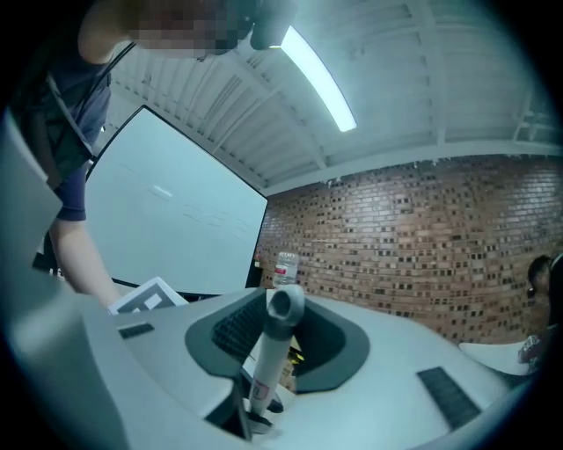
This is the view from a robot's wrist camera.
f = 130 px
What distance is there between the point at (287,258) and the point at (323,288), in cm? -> 52.4 centimetres or so.
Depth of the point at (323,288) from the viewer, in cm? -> Estimated at 133.2 centimetres.
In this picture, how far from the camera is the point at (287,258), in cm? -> Roughly 144.8 centimetres from the viewpoint.
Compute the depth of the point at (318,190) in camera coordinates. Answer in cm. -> About 191.7 centimetres.
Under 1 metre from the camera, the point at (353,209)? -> No.
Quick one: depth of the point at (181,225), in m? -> I'd say 0.648 metres.
